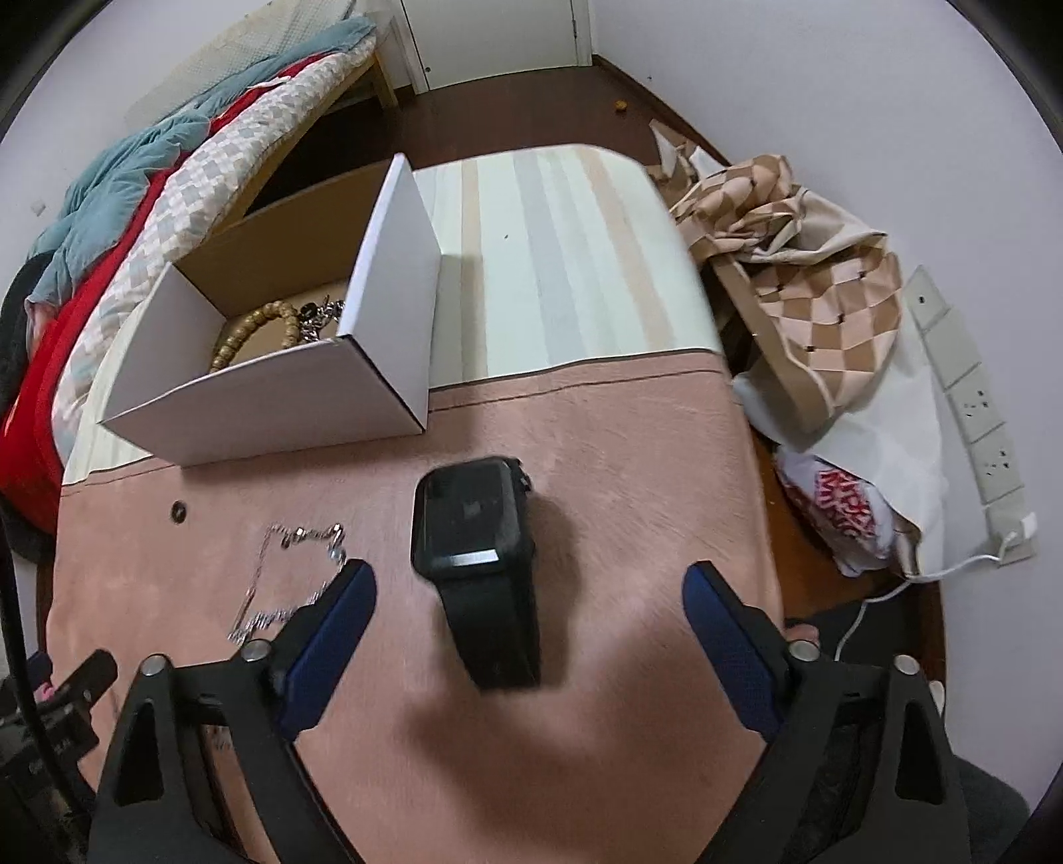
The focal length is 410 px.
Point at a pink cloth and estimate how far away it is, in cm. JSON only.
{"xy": [629, 757], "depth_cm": 11.3}
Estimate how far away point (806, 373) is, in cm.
40.1
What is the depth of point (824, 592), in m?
0.480
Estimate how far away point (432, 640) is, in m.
0.139
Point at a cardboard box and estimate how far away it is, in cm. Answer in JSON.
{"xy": [392, 256], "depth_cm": 13.7}
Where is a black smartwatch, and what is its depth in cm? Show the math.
Pixel: (474, 547)
Edge pixels: (422, 576), (531, 571)
Apparent size = sqrt((531 - 422)^2 + (576 - 571)^2) = 109 px
Physical size: about 2.8 cm
Distance = focal length * physical size / apparent size = 410 * 2.8 / 109 = 10.5 cm
